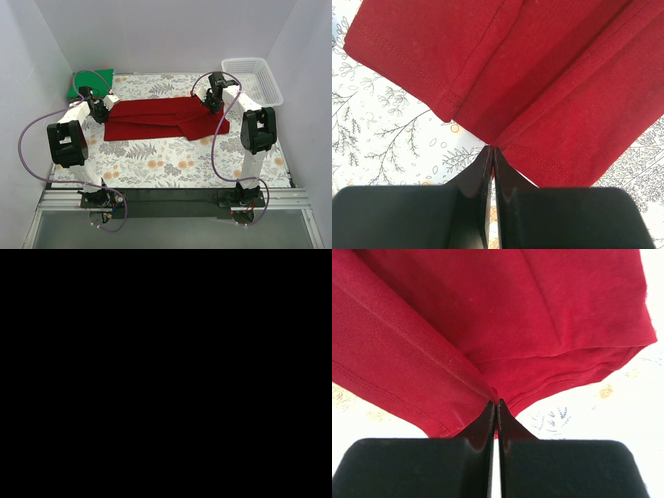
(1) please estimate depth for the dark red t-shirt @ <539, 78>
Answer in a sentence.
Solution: Relative to the camera, the dark red t-shirt @ <539, 78> sits at a depth of 17.5 cm.
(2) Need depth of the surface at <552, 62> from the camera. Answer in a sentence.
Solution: The surface at <552, 62> appears at a camera distance of 17.0 cm.
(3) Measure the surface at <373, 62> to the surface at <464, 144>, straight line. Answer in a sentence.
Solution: The Euclidean distance from the surface at <373, 62> to the surface at <464, 144> measures 11.2 cm.
